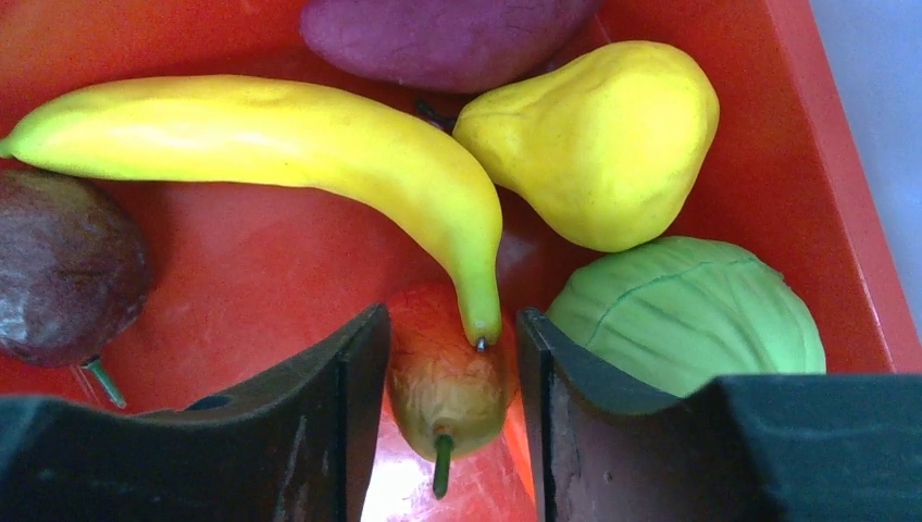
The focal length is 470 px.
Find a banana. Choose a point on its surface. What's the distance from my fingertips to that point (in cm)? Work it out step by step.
Where the fingertips would meet: pixel (451, 318), depth ≈ 14.9 cm
Banana: pixel (212, 127), depth ≈ 14.7 cm
Forward = object depth − fingertip depth = 14.7 − 14.9 = -0.2 cm
Right of the fingertips ≈ -7.5 cm
Down from the fingertips ≈ -6.0 cm
Total distance = √(forward² + right² + down²) = √((-0.2)² + (-7.5)² + (-6.0)²) = 9.6 cm
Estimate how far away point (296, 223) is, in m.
0.190
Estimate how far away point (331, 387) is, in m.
0.089
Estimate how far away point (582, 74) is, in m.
0.150
